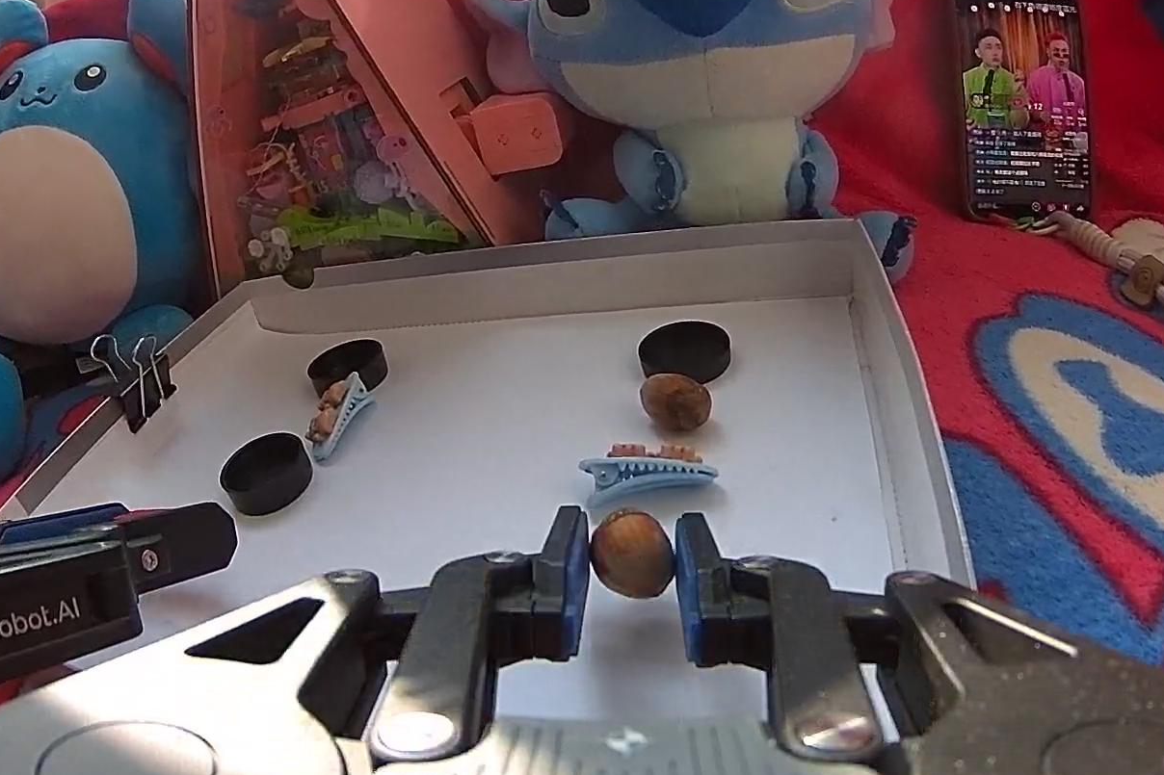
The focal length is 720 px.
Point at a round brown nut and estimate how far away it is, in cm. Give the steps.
Pixel: (629, 546)
Edges: (632, 510), (632, 598)
Size in pixels = 598 - 510 = 88 px
Actual size ≈ 1.8 cm
Distance = focal length * actual size / size in pixels = 720 * 1.8 / 88 = 14.7 cm
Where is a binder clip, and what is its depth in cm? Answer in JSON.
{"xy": [143, 376], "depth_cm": 25.8}
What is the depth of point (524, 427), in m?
0.244
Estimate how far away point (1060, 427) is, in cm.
19.7
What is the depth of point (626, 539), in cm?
13.7
